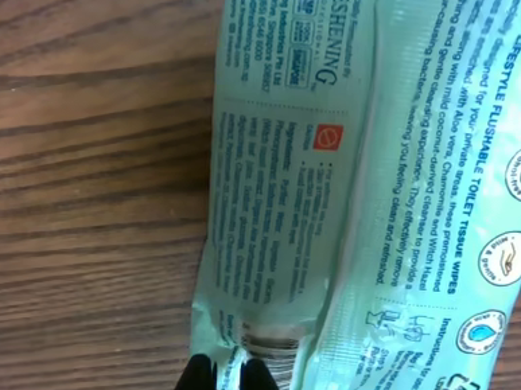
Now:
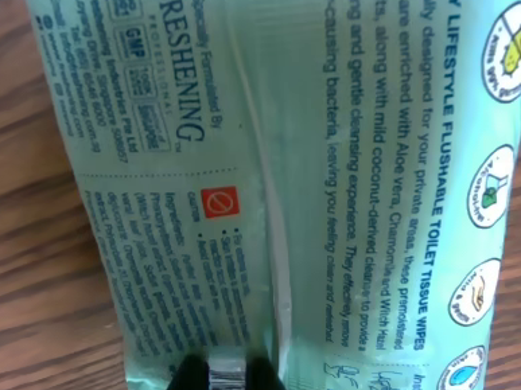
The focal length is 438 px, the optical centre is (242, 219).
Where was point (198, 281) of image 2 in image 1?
moved
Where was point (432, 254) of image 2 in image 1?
moved
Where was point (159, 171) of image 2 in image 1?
moved
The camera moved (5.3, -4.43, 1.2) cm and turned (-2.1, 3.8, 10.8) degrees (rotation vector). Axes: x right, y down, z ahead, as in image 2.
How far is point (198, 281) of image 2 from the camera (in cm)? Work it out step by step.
Same point in image 1: it moved, so can't triangulate
Depth ≈ 9.0 cm
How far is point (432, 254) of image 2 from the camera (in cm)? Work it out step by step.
Same point in image 1: it moved, so can't triangulate
Depth ≈ 8.3 cm
